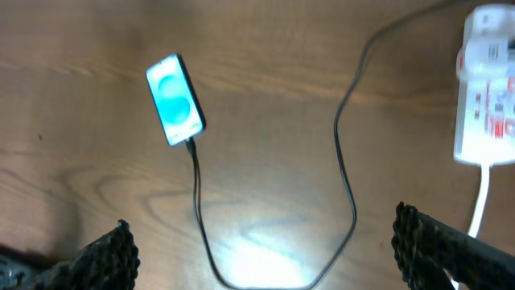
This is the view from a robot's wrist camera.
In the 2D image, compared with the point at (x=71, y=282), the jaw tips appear higher.
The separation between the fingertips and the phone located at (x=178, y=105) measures 40.4 cm.
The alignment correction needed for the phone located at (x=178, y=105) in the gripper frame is 13.8 cm to the left and 6.0 cm down.
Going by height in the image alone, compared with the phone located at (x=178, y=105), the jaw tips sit lower.
